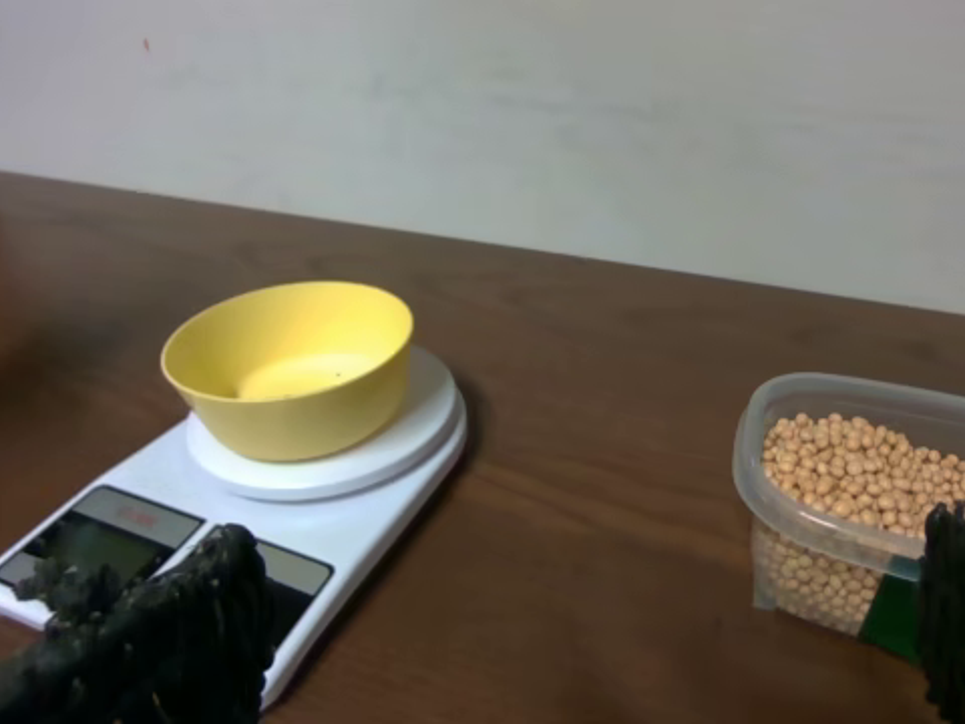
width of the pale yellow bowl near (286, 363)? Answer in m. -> Around 0.111 m.
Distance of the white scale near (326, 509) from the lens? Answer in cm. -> Around 30.7 cm.
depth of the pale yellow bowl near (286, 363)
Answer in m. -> Around 0.369 m.
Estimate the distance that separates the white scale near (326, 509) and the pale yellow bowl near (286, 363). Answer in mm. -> Around 104 mm.
